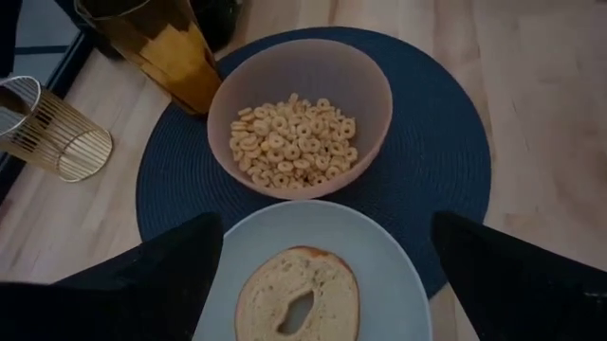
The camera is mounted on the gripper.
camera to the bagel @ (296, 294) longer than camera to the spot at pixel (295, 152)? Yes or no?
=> No.
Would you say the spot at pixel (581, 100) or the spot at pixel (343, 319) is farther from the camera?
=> spot at pixel (581, 100)
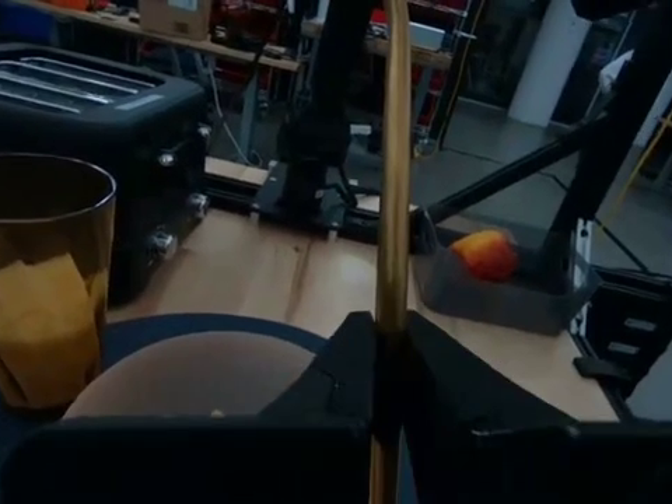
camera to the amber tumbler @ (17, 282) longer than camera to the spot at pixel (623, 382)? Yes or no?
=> No.
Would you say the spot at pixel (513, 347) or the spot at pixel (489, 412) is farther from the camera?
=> spot at pixel (513, 347)
